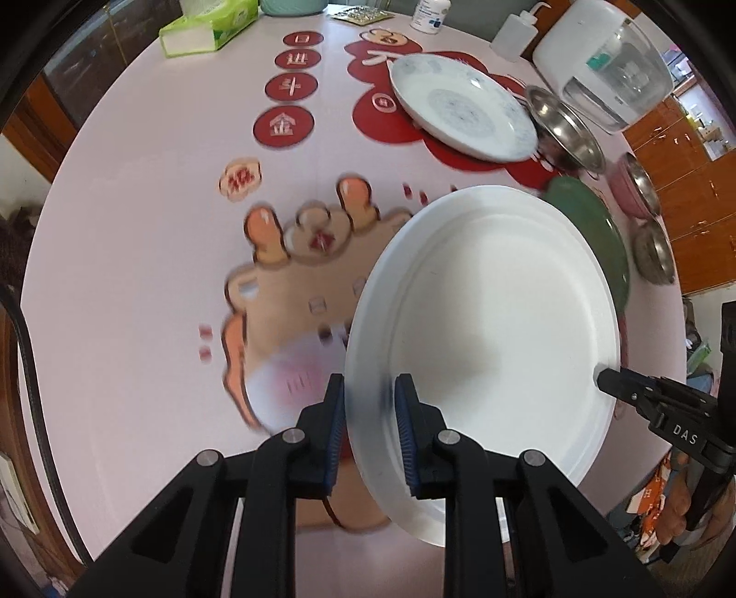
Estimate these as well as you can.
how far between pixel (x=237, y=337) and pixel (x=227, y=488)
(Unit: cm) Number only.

12.5

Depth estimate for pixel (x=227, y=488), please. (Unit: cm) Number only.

6.3

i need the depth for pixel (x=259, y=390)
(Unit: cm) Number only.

17.3

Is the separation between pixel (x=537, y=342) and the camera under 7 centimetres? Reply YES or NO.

NO

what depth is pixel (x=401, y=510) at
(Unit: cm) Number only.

11.8

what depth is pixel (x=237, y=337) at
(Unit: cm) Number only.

17.5

